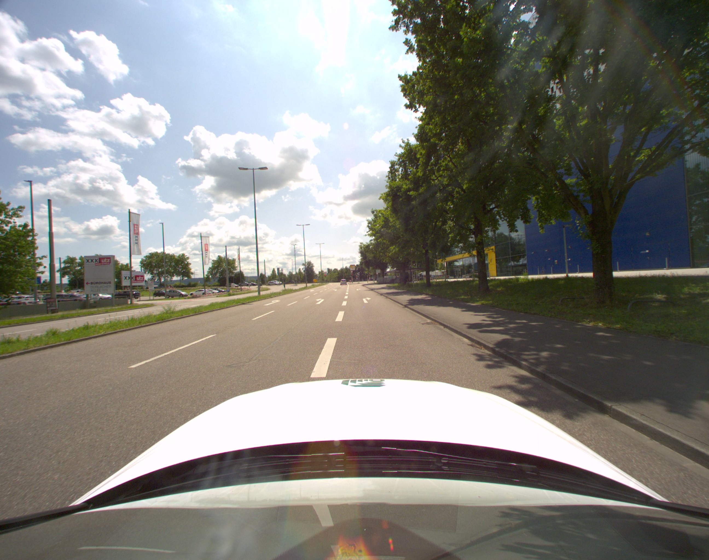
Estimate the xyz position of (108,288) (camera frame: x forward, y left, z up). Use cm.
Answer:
(2935, 2777, -108)

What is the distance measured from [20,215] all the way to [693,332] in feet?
123

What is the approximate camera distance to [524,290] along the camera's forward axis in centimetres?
1394

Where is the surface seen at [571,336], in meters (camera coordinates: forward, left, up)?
(5.67, -4.54, -1.23)

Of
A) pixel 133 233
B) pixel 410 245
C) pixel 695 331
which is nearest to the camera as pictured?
pixel 695 331

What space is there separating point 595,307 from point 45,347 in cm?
1605

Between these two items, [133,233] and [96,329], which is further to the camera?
[133,233]

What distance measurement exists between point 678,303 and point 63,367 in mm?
15771

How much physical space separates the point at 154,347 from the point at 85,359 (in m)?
1.19

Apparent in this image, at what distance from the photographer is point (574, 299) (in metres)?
10.8

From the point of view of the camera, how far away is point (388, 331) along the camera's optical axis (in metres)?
7.77

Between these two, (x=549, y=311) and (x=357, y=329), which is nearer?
(x=357, y=329)

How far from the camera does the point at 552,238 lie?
31.6m

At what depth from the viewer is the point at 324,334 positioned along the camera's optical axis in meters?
7.54

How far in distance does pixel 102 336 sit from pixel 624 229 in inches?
1395

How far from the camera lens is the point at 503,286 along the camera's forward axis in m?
18.5

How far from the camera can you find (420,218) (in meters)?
16.3

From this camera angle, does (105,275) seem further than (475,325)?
Yes

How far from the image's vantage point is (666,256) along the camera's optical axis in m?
20.6

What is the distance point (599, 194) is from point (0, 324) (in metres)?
31.6

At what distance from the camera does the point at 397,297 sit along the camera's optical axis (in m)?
20.4

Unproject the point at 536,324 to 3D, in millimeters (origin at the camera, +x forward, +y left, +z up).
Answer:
(7145, -4776, -1224)

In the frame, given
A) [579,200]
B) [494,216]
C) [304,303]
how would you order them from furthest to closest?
[494,216] → [304,303] → [579,200]
